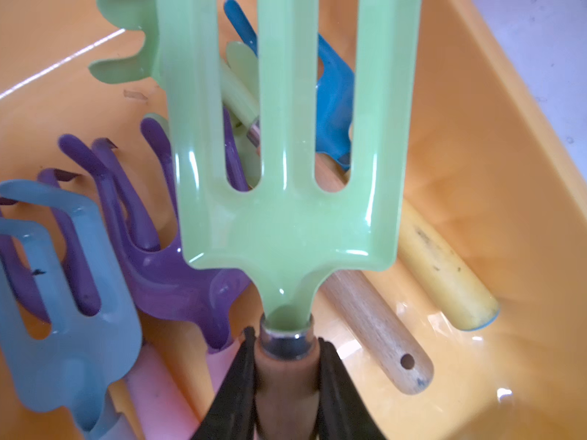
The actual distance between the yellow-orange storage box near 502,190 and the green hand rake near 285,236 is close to 0.098 meters.
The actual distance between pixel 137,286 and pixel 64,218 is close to 0.046 meters.
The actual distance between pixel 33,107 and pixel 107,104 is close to 0.042 meters.
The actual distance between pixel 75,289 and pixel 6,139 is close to 0.100 meters.
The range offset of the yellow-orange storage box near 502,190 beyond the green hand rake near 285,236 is 0.032 meters.
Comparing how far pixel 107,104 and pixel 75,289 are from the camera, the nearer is pixel 75,289.
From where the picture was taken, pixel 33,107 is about 0.140 meters away.
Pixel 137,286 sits 0.119 meters from the camera.
